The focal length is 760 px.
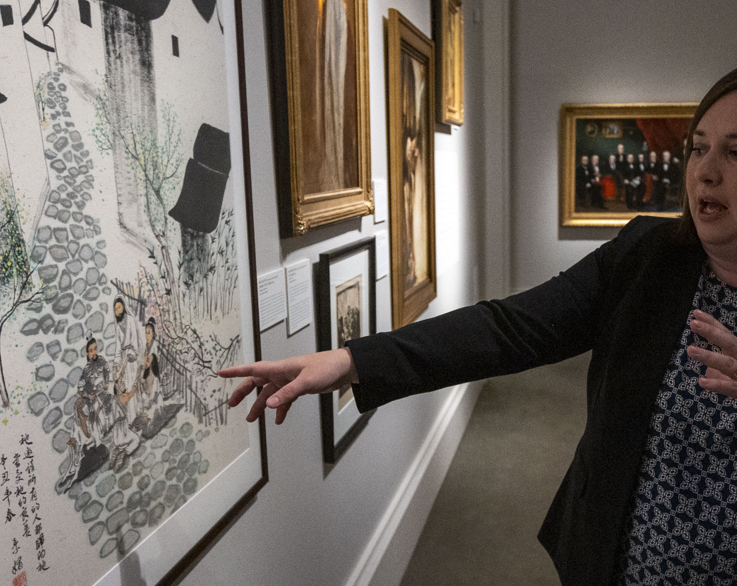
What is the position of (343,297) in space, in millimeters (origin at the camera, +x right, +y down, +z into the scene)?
(-82, 15, 2504)

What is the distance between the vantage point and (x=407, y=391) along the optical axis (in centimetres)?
145

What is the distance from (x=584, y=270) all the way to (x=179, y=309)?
0.85 meters

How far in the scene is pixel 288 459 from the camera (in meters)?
2.13

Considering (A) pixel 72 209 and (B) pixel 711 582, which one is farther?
(B) pixel 711 582

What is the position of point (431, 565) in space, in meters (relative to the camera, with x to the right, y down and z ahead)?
(0.29, 1.26, 3.49)

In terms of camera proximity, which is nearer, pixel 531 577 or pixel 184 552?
pixel 184 552

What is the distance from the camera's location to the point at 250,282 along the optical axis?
1.75 metres

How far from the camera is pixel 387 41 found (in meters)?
3.02

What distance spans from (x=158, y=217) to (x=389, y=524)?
2218 mm

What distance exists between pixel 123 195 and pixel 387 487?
2314mm

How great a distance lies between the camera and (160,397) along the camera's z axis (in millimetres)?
1393

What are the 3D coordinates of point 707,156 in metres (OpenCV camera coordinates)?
(0.62, -0.25, 1.35)

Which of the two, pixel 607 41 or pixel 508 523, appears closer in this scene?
pixel 508 523

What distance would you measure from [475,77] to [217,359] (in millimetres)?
5011

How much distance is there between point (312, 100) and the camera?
6.91 ft

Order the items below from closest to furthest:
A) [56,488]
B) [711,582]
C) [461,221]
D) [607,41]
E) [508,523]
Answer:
[56,488]
[711,582]
[508,523]
[461,221]
[607,41]

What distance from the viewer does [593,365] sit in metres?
1.63

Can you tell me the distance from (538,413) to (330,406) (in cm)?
343

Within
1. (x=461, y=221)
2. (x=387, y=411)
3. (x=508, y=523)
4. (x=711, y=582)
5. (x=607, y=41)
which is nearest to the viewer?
(x=711, y=582)

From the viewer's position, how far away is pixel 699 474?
55.5 inches

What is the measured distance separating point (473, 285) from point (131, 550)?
503cm

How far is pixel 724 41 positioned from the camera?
6.94 meters
